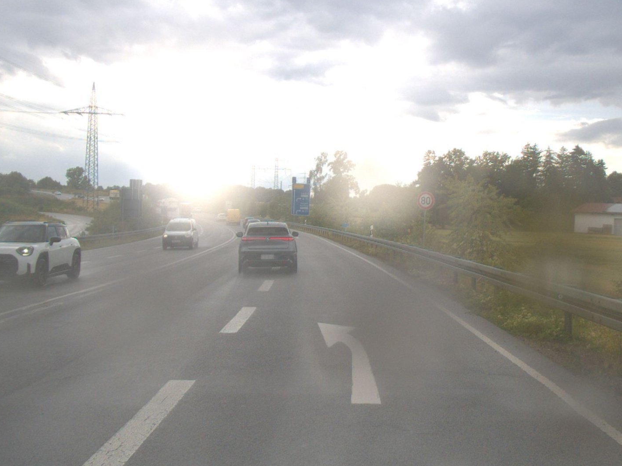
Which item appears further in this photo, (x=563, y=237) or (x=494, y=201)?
(x=494, y=201)

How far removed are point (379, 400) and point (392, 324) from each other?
456 centimetres

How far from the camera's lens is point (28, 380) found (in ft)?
22.9

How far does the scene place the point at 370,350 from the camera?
8512 mm

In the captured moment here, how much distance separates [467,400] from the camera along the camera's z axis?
6.06 meters

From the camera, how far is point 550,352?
337 inches

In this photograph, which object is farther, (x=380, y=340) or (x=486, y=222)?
(x=486, y=222)

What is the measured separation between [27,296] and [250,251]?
22.2 ft

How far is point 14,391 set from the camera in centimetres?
652

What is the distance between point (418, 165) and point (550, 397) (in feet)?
60.8

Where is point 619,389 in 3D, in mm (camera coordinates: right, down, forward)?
(2926, 1411, 6673)

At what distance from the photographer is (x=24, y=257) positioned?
17897 mm

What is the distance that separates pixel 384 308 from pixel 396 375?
223 inches

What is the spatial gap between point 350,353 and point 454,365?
1.32 meters

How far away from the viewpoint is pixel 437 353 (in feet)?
27.1

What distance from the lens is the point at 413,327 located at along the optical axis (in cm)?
1031

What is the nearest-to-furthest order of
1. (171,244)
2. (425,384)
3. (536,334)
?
(425,384) → (536,334) → (171,244)

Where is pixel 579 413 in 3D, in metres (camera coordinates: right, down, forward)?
(2.16, 1.39, 5.69)

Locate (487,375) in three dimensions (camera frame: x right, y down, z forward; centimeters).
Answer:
(176, 136, 707)

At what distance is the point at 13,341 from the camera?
9.30 m

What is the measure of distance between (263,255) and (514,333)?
11.2 m

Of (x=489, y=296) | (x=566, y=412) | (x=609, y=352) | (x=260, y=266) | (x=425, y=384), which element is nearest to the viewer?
(x=566, y=412)

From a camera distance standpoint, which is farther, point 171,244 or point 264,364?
point 171,244
